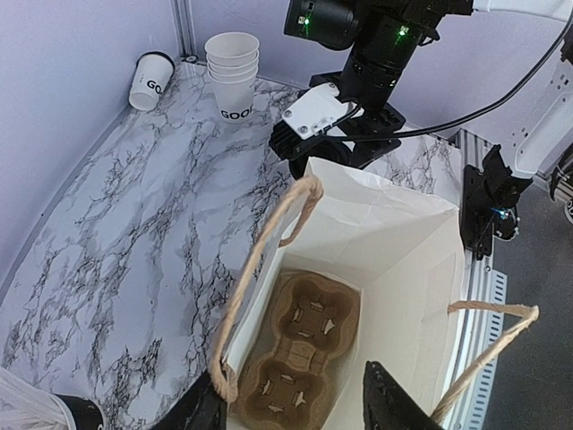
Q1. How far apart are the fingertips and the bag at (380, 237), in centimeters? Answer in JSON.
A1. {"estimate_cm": 17.6}

